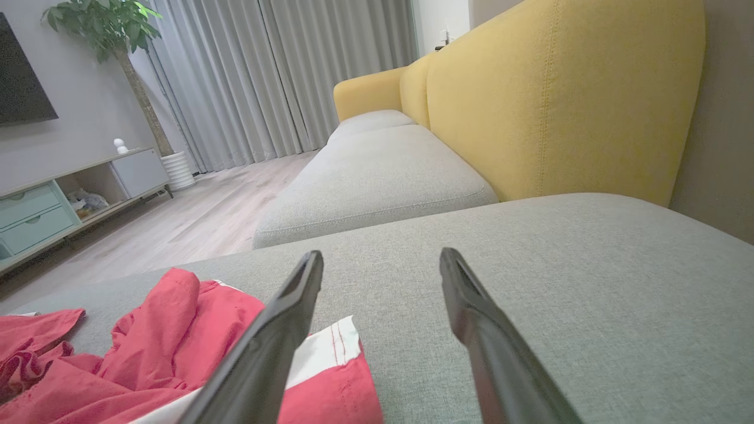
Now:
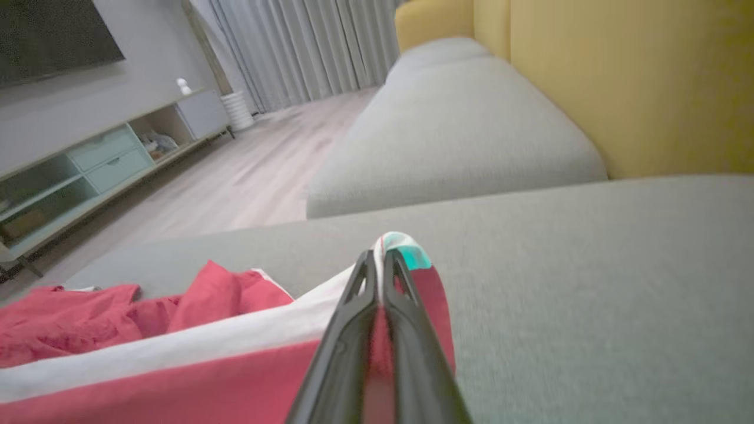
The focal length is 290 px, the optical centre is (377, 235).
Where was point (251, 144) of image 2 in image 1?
[191, 202]
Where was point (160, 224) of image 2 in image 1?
[83, 284]
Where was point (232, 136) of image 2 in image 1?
[170, 195]
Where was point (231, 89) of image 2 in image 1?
[171, 151]
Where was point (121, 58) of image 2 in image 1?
[54, 116]
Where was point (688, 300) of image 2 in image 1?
[531, 260]
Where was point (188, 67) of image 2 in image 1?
[127, 129]
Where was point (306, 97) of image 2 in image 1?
[250, 159]
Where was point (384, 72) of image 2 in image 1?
[325, 138]
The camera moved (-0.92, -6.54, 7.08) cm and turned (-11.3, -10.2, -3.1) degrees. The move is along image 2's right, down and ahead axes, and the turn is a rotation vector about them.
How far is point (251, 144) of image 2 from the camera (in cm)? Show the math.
In image 1: (191, 202)
Lens distortion: small
Corrected for the turn = (191, 202) rotated by (11.3, 10.2, 3.1) degrees = (254, 139)
Shift in y = 139 − 144 = -5 px, too small to triangulate
Depth by eye ≈ 251.8 cm
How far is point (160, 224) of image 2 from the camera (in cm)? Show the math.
In image 1: (83, 284)
Lens distortion: too large to triangulate
Depth by eye ≈ 159.6 cm
